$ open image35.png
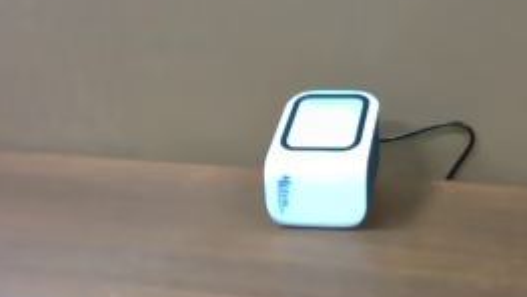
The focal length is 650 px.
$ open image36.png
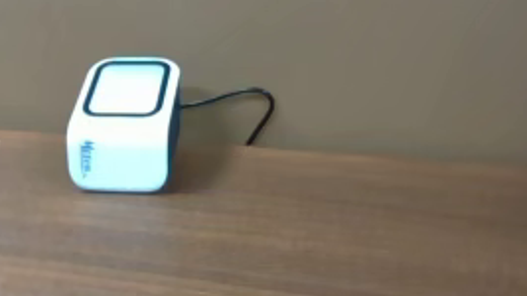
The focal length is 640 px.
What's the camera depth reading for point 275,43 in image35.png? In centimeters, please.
about 67.1 centimetres
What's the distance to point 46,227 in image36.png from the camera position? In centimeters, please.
about 49.5 centimetres
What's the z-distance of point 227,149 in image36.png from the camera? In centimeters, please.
about 64.1 centimetres
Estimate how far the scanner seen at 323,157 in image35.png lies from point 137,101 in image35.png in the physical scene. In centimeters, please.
about 29.2 centimetres
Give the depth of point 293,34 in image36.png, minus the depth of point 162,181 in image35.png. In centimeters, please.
-9.4 centimetres
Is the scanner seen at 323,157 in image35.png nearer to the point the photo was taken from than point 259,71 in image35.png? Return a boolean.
true
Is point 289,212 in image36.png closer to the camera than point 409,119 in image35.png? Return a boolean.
true
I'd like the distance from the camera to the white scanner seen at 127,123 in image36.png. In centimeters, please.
about 54.0 centimetres
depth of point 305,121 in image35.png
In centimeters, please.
about 59.2 centimetres
